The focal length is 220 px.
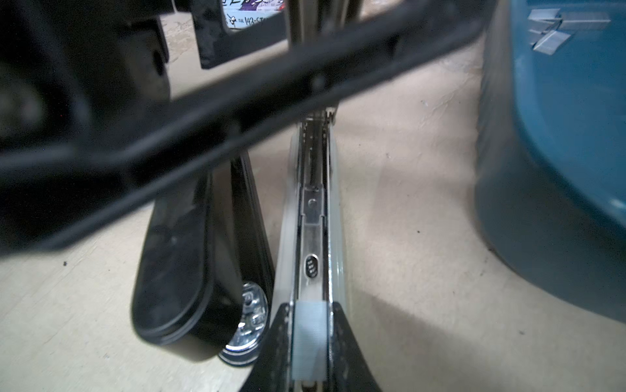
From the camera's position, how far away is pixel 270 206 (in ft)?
0.479

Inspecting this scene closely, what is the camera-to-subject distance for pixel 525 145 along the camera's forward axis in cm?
6.4

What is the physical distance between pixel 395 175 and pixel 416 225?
3.2 cm

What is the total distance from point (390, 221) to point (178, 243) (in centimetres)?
10.3

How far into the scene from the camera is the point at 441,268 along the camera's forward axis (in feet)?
0.359

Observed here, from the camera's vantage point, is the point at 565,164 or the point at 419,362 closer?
the point at 565,164

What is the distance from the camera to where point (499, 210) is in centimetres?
9.0

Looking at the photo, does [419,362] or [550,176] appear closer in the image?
[550,176]

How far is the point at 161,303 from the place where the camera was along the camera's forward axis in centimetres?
6.5

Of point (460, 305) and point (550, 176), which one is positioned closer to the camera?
point (550, 176)

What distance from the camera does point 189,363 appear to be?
11.1cm

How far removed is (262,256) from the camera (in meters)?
0.124

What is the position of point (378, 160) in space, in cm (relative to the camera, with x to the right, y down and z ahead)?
(4.6, -2.0, 14.7)

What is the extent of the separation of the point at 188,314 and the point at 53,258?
18.4 cm

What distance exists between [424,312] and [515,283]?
0.043 m

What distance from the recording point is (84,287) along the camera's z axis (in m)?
0.145

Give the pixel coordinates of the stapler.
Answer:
(311,220)

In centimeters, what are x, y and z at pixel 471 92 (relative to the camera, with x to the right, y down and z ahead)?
(11.8, -6.8, 16.0)
